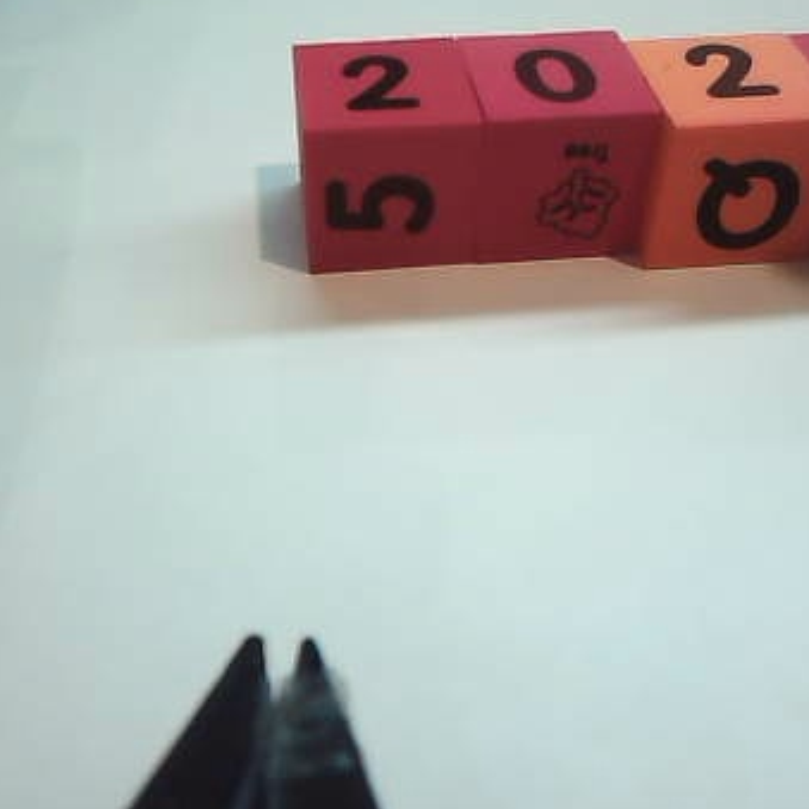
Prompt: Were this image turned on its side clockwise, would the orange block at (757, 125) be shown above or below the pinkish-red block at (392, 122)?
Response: below

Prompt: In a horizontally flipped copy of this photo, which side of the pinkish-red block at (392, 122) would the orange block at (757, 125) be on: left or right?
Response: left

